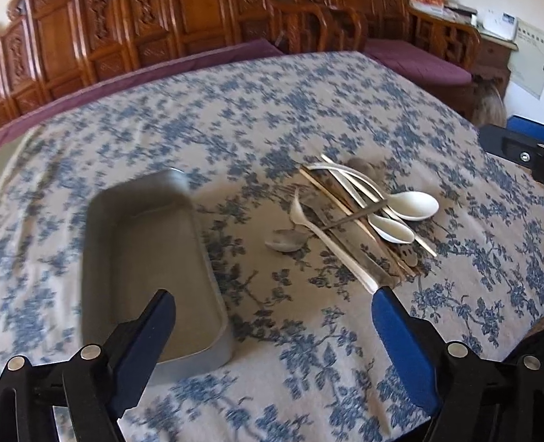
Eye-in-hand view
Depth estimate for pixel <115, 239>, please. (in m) 0.309 m.
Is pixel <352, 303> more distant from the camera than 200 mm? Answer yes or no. Yes.
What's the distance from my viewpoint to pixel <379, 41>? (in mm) 1200 mm.
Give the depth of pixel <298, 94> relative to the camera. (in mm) 538 mm.
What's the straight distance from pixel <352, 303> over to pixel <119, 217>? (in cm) 27.6 cm.
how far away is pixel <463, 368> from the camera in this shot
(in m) 0.063 m.
